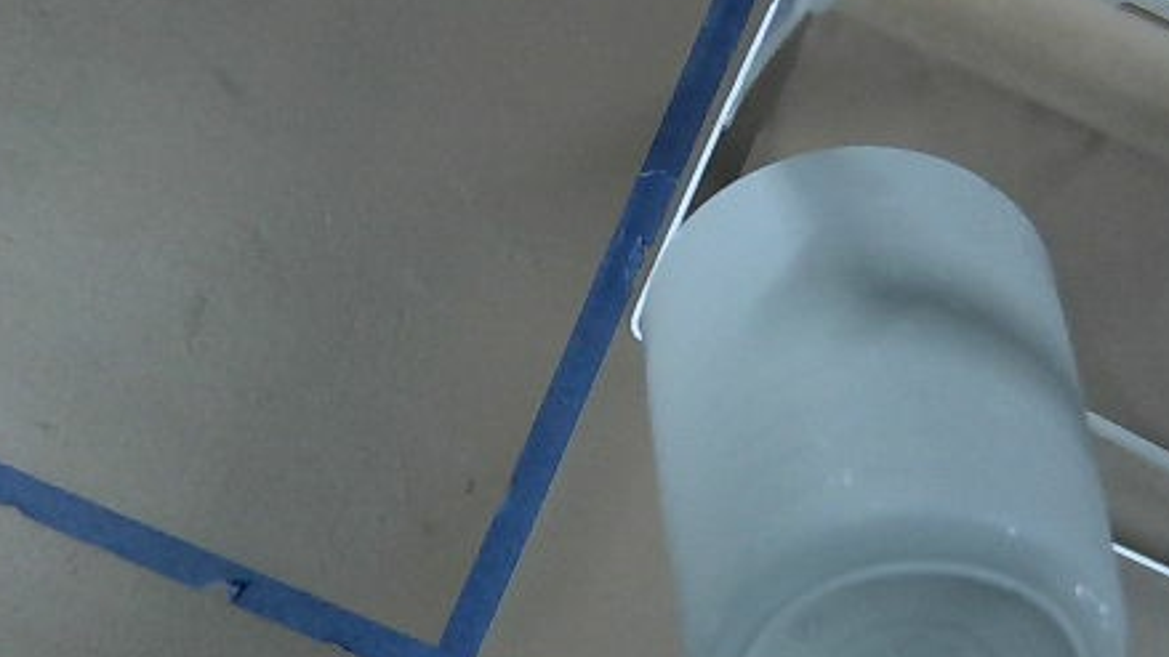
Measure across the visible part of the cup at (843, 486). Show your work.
Physical size ≈ 6.0 cm
Endpoints: (666, 516), (1088, 446)
Size in the image = √((1088 − 666)² + (516 − 446)²) = 428 px
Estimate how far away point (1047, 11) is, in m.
0.14
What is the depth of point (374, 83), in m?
0.31
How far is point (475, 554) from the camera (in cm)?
31.2
